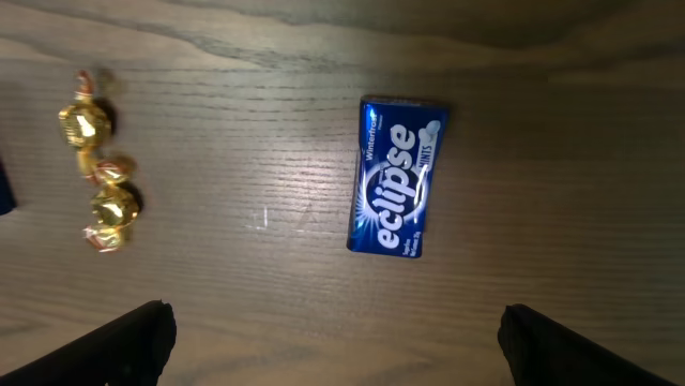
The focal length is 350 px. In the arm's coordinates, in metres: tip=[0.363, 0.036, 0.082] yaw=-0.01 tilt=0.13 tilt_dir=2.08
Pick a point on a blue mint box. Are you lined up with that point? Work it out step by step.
Blue mint box: pixel (402, 123)
Spot straight below the gripper: (353, 201)
Offset right in the picture ≈ 0.020 m
Offset up in the picture ≈ 0.038 m
Picture right, in the arm's axes = (cos(yaw), sin(yaw)) = (cos(-0.01), sin(-0.01)) = (1.000, -0.010)
Picture up, in the arm's axes = (-sin(yaw), cos(yaw)) = (0.010, 1.000)
Move = offset right · picture right + offset up · picture up = 0.020 · (1.000, -0.010) + 0.038 · (0.010, 1.000) = (0.020, 0.038) m
New position = tip + move = (0.363, 0.036) + (0.020, 0.038) = (0.383, 0.074) m
Length of the move = √(0.020² + 0.038²) = 0.043 m
Lined up (within 0.02 m)? 0.043 ≥ 0.02, so no
